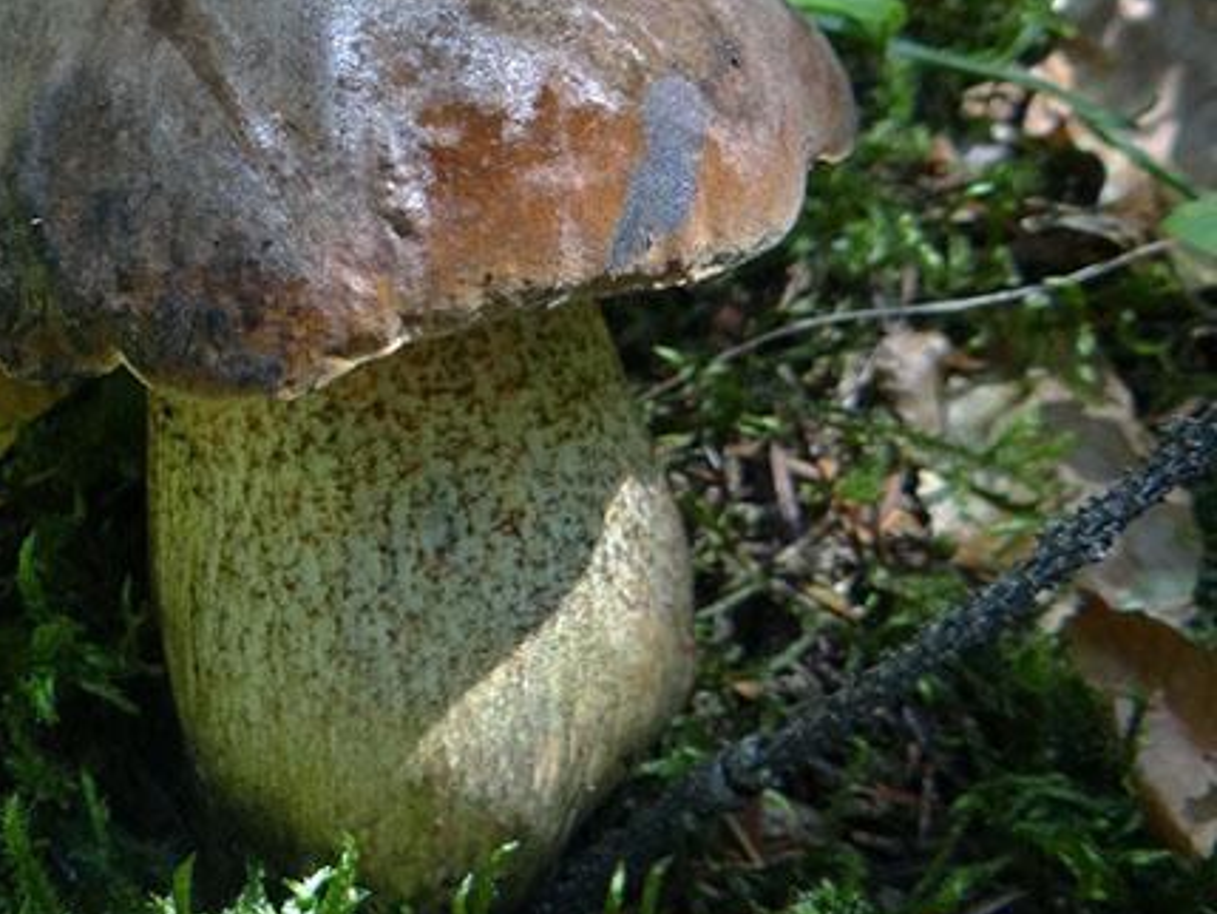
**Question:** Is it the mushroom located at (356,276) or the vine stem located at (923,307) that's closer to the camera? Answer in a sentence.
**Answer:** Comparing how far the mushroom located at (356,276) and the vine stem located at (923,307) are from the camera, the nearer is the mushroom.

**Question:** Is it the surface at (146,157) or the surface at (999,103) that's closer to the camera? Answer in a sentence.
**Answer:** Comparing how far the surface at (146,157) and the surface at (999,103) are from the camera, the nearer is the surface at (146,157).

**Question:** How far does the vine stem located at (923,307) sit from the surface at (999,103)? Answer in a sentence.
**Answer:** The vine stem located at (923,307) lies at a distance from the surface at (999,103) of about 45 mm.

**Question:** The surface at (798,421) is how far from the mushroom located at (356,276)? Answer in a sentence.
**Answer:** A straight line from the mushroom located at (356,276) to the surface at (798,421) would be 119 mm long.

**Question:** camera to the surface at (798,421) distance pls
Answer in a sentence.
**Answer:** From the viewpoint of this photo, the surface at (798,421) is 353 mm away.

**Question:** If I'm looking through this camera, how far away is the surface at (1017,296)? Answer in a sentence.
**Answer:** In camera coordinates, the surface at (1017,296) has a depth of 352 mm.

